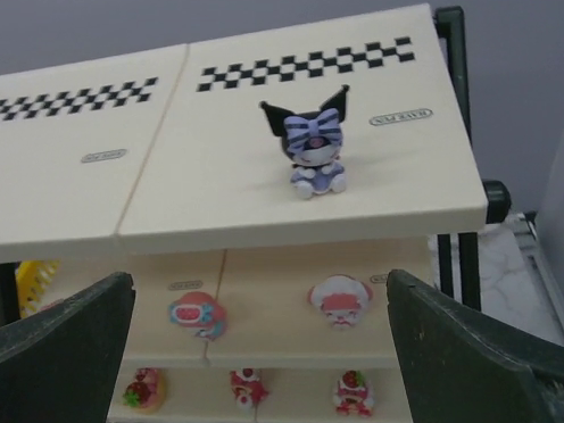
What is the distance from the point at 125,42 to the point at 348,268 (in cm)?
39.3

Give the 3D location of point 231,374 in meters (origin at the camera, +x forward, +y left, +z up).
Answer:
(0.588, 0.067, -0.217)

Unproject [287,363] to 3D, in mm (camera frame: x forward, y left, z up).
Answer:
(429, -5, -147)

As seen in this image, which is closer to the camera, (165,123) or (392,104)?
(392,104)

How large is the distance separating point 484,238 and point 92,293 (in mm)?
728

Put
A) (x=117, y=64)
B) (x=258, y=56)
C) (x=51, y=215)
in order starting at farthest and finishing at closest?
(x=117, y=64) > (x=258, y=56) > (x=51, y=215)

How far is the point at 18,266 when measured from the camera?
0.569m

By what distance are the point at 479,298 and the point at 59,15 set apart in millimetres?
565

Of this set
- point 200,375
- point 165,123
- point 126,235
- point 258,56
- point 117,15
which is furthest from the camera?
point 200,375

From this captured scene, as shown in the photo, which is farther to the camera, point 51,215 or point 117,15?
point 117,15

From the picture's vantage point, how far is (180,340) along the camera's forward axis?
0.461 metres

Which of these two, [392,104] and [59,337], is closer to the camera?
[59,337]

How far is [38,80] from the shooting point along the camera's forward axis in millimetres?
471

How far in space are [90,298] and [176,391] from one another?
588 millimetres

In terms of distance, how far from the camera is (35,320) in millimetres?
99

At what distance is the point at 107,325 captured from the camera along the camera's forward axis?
0.124 meters

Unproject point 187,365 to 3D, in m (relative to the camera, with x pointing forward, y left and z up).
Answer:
(0.454, 0.098, -0.159)

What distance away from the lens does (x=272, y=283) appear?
1.597ft

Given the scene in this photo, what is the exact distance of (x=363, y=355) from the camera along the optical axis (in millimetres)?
411

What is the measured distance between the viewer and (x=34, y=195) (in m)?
0.343

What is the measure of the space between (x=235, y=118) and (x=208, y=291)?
22.1cm

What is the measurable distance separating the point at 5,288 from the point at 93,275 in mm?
96

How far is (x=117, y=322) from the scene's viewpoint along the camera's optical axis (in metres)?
0.133
